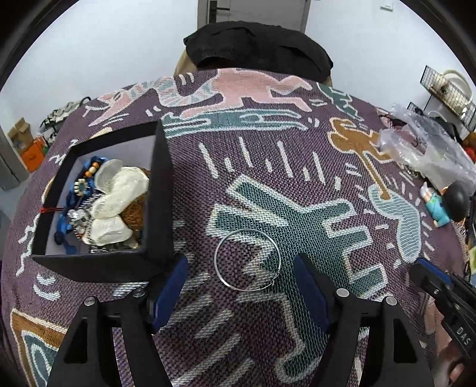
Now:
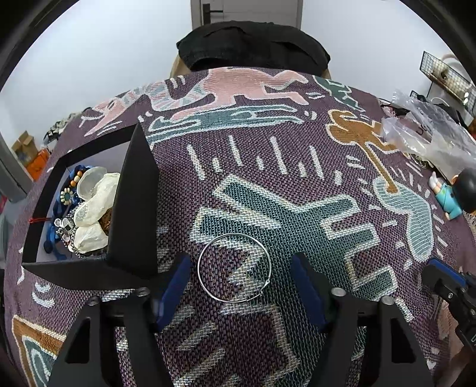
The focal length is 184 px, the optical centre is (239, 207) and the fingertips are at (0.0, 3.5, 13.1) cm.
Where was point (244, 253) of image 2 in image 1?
[256, 247]
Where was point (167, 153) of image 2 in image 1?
[180, 150]
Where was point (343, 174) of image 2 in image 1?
[342, 180]
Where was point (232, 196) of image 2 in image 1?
[244, 195]
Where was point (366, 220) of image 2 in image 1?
[361, 222]
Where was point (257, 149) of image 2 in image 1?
[265, 152]
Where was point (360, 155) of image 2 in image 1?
[357, 163]
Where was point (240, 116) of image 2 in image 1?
[249, 119]
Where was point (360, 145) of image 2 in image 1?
[358, 153]
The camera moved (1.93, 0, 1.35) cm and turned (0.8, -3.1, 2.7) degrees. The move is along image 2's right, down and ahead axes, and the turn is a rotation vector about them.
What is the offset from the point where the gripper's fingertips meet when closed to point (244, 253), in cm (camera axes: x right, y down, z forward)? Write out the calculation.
Match in image 1: (256, 247)
Lens distortion: small
With the camera's turn undone = (256, 247) rotated by (-0.8, 3.1, -2.7) degrees = (268, 249)
Shift in x = 268 - 244 = 24 px
Pixels from centre = 268 - 239 = 29 px
Depth = (focal length × move right - pixels from centre × move ahead) / shift = (184 × 1.93 - 29 × 1.35) / 24 = (355.12 - 39.15) / 24 = 315.97 / 24 = 13.2 cm
Right of the camera = (x - centre x) × depth / focal length = (244 - 239) × 13.2 / 184 = 0.4 cm
Down from the camera = (y - centre y) × depth / focal length = (253 - 207) × 13.2 / 184 = 3.3 cm
Offset = (right, down, depth) - fingertips = (0.4, 3.3, 13.2) - (0.0, 3.5, 13.1) = (0.4, -0.2, 0.1) cm
Would closing now pinch that exact spot? yes
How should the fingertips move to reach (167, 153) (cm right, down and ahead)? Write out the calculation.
Match in image 1: (180, 150)
Lens distortion: small
With the camera's turn undone = (180, 150) rotated by (-0.8, 3.1, -2.7) degrees = (189, 156)
Shift in x = 189 - 167 = 22 px
Pixels from centre = 189 - 239 = -50 px
Depth = (focal length × move right - pixels from centre × move ahead) / shift = (184 × 1.93 - (-50) × 1.35) / 22 = (355.12 - (-67.5)) / 22 = 422.62 / 22 = 19.2 cm
Right of the camera ≈ -8.2 cm
Down from the camera ≈ -6.1 cm
Offset = (right, down, depth) - fingertips = (-8.2, -6.1, 19.2) - (0.0, 3.5, 13.1) = (-8.2, -9.6, 6.1) cm
Would closing now pinch that exact spot? no
